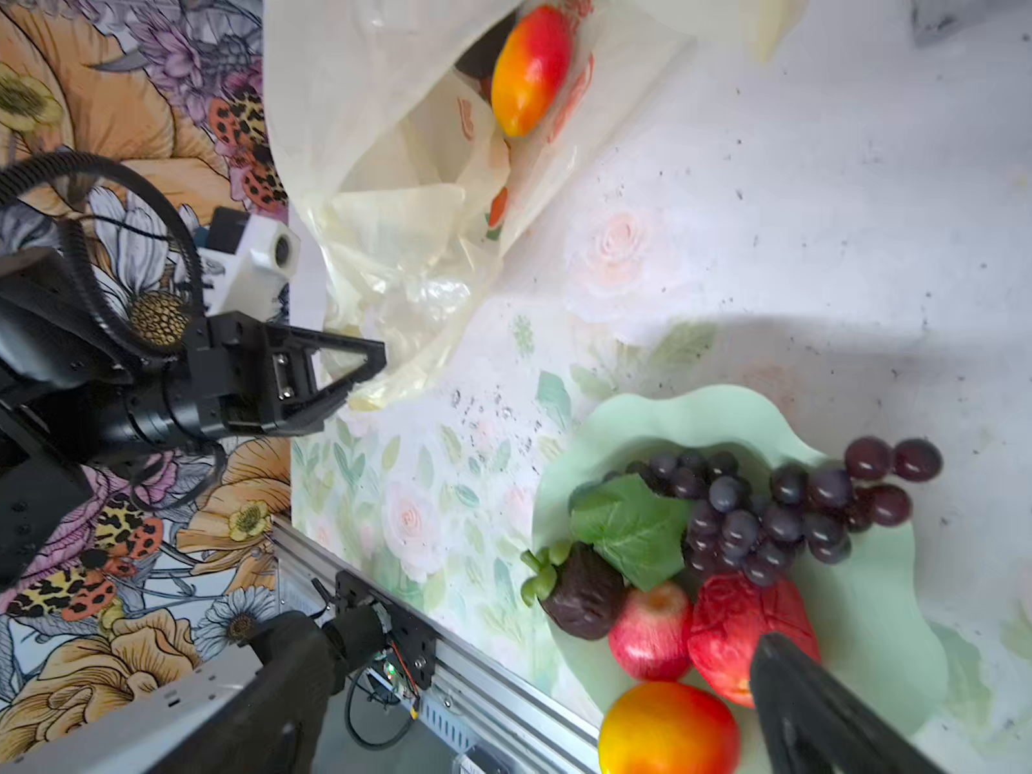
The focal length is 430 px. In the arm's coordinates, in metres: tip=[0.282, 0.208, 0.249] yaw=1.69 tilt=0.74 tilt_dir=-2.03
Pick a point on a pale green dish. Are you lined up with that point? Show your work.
Pale green dish: at (873, 604)
Where the gripper would land if lowered vertically: (734, 484)
Error right in the image ~ 0.063 m
Error up in the image ~ -0.047 m
Image right, in the arm's axes = (cos(yaw), sin(yaw)) = (cos(1.69), sin(1.69)) = (-0.119, 0.993)
Image up, in the arm's axes = (-sin(yaw), cos(yaw)) = (-0.993, -0.119)
Move = error right * image right + error up * image up = 0.063 * (-0.119, 0.993) + (-0.047) * (-0.993, -0.119) = (0.039, 0.068) m
Goal = tip + move = (0.282, 0.208) + (0.039, 0.068) = (0.321, 0.276) m
Distance to move = sqrt(0.039**2 + 0.068**2) = 0.078 m
Lined up (within 0.02 m)? 0.078 >= 0.02, so no
